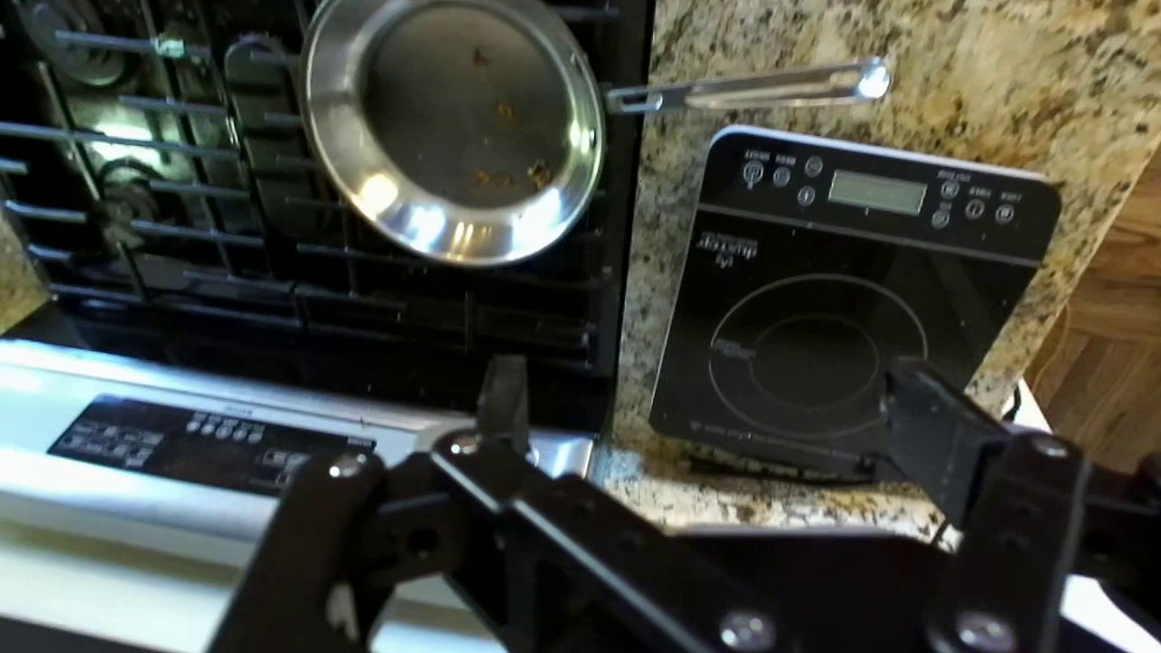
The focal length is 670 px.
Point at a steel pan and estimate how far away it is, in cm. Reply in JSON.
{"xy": [472, 110], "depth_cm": 60.5}
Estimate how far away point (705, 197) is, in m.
0.584
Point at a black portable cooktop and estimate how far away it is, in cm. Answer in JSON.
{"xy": [817, 346], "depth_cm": 64.7}
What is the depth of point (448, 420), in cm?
71.1
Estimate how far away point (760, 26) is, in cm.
55.2
